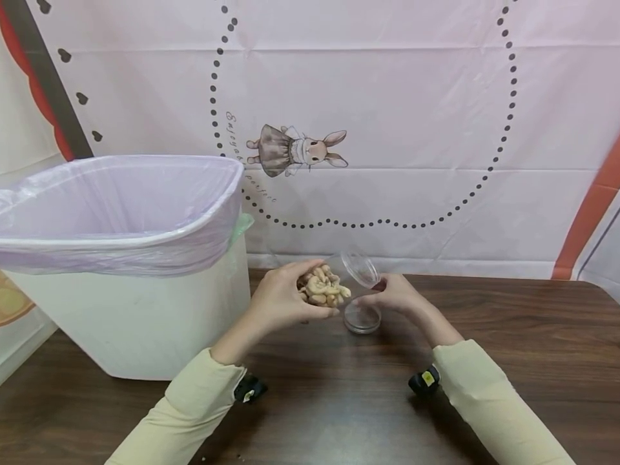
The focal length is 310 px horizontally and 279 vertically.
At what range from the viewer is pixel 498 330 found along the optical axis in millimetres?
488

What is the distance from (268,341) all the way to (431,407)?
9.94 inches

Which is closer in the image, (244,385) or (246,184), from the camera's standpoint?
(244,385)

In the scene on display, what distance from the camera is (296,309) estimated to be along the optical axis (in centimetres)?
34.4

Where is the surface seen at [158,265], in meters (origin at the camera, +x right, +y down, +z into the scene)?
(-0.139, 0.034, 0.289)

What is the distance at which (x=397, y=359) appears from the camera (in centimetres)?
46.7

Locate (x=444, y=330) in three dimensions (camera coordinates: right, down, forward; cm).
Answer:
(16.7, 13.5, 37.2)

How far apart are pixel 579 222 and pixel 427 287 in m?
0.308

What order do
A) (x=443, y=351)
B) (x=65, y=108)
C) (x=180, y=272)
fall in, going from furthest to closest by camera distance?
(x=65, y=108)
(x=443, y=351)
(x=180, y=272)

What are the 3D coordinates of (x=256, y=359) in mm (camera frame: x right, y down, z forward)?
(-79, 211, 462)

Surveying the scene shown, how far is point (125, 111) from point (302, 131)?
0.940 feet

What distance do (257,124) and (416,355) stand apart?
0.484 metres

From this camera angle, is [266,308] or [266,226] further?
[266,226]

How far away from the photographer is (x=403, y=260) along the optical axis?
62.1 centimetres

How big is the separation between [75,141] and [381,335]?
0.631 metres

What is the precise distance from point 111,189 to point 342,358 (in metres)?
0.437

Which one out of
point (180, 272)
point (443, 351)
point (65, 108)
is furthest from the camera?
point (65, 108)

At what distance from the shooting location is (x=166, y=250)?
10.93 inches

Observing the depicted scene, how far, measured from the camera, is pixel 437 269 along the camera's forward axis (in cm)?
62.0

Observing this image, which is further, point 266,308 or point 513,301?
point 513,301

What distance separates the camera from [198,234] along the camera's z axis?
0.975 feet

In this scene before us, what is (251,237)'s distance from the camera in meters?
0.627

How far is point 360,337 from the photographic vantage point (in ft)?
1.636
